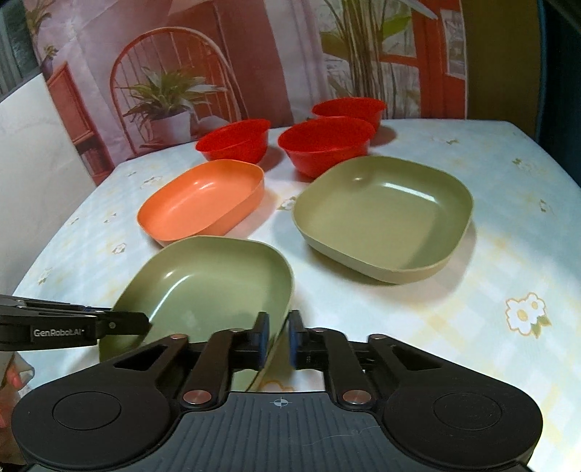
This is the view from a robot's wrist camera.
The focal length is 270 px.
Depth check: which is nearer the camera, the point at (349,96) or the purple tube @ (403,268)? Can't see any purple tube.
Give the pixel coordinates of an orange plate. (203,199)
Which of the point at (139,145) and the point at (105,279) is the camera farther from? point at (139,145)
